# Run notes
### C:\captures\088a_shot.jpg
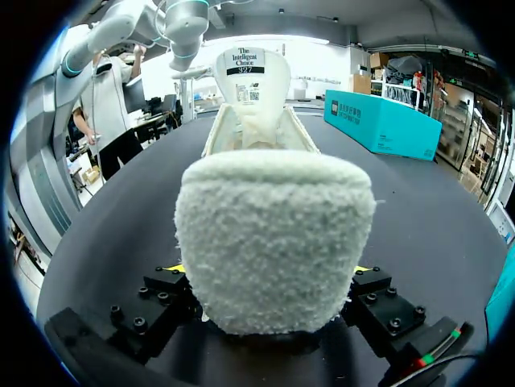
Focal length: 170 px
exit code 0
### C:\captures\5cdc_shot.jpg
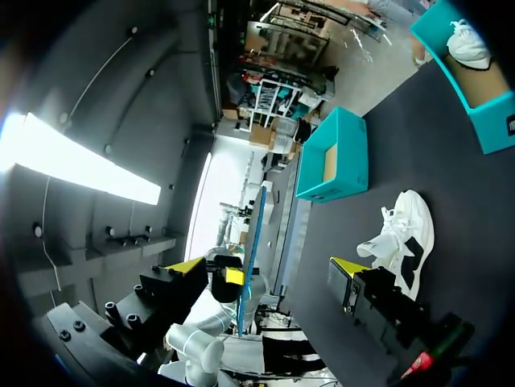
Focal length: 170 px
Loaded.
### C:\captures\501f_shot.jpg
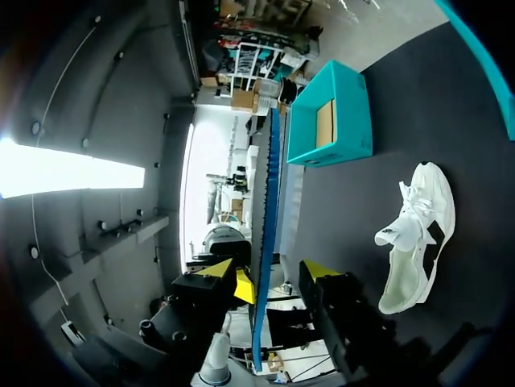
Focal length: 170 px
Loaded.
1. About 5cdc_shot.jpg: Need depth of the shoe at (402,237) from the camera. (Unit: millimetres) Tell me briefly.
Estimated at 246 millimeters.
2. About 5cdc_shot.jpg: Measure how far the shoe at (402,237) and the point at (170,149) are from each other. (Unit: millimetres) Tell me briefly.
Looks like 4669 millimeters.
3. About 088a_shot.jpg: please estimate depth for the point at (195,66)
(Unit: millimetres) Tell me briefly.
About 1268 millimeters.
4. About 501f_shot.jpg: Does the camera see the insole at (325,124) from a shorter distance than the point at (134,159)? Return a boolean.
True
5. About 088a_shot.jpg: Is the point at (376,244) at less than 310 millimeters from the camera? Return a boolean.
True
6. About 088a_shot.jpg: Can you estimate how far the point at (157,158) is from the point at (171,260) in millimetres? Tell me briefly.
About 327 millimeters, straight-line.
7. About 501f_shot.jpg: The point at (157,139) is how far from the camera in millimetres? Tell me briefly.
It's about 3666 millimeters away.
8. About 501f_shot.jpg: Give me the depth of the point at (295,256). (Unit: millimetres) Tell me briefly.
It's 890 millimeters away.
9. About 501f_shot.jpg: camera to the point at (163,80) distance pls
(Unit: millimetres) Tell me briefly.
Looks like 2868 millimeters.
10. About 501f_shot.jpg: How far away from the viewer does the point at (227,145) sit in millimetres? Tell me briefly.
Depth: 4263 millimeters.
